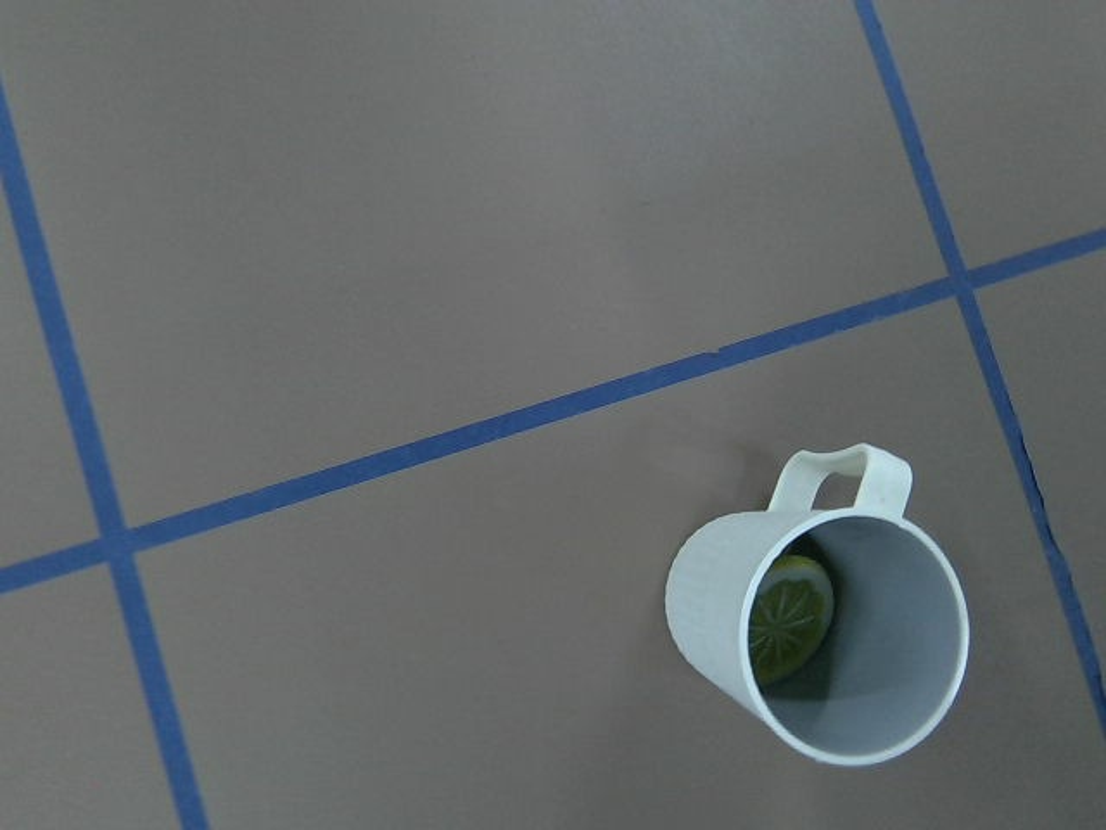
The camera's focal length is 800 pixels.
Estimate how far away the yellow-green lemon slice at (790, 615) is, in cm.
35.0
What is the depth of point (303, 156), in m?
0.354
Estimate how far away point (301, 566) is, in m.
0.337
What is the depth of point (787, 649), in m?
0.350
